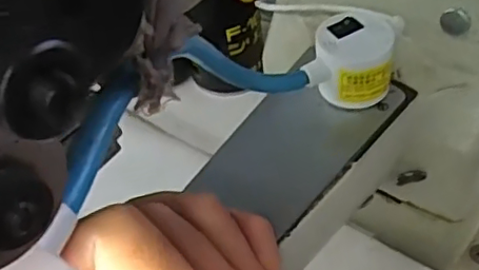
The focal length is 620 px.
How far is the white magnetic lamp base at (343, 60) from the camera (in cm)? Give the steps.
Edge pixels: (350, 11), (350, 109)
Physical span ~ 4.6 cm
Span in the image = 109 - 11 = 98 px
Depth = focal length * physical span / span in the image = 620 * 4.6 / 98 = 29.1 cm
